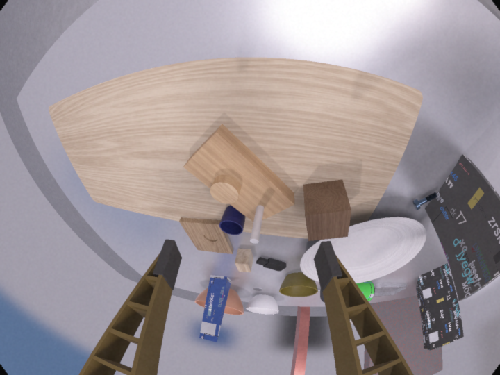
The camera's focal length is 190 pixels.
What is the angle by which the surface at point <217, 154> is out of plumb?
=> 90 degrees
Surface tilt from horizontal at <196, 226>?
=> 1 degree
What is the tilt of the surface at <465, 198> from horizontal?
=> 90 degrees
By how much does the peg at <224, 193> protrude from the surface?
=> 0.013m
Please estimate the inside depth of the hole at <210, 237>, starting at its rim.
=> 0.003m
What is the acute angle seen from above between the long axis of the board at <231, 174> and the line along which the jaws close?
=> 44 degrees
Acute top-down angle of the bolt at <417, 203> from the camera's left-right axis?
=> 41 degrees
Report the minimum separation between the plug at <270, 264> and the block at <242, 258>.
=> 0.008m
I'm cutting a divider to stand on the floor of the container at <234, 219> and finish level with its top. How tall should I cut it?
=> 0.024m
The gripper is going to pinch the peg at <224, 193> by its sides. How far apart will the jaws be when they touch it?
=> 0.031m
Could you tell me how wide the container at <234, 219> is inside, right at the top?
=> 0.029m
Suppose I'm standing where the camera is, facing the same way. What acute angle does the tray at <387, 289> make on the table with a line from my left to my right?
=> 10 degrees
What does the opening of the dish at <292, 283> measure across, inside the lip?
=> 0.080m
